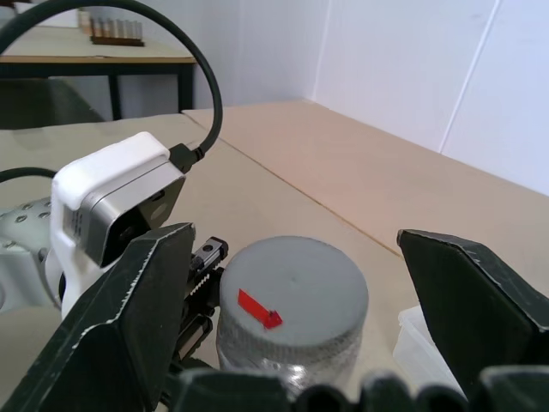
Prompt: The lid at x=293, y=297 and the spot at pixel x=81, y=231: distance, in centimetres?
Response: 8.4

Prompt: Assess if the spot at pixel x=309, y=245 is at a larger distance from the camera than the spot at pixel x=499, y=67.
Response: No.

Prompt: What's the distance to the lid at x=293, y=297 from the camera position, in centimetres?
Response: 9.4

Prompt: Of the spot at pixel x=394, y=350 and the spot at pixel x=307, y=362, which is a longer way from the camera?
Response: spot at pixel x=394, y=350

Prompt: how far away is the spot at pixel x=296, y=263 from the camera in this shot
In centimetres, please.
Response: 10.1

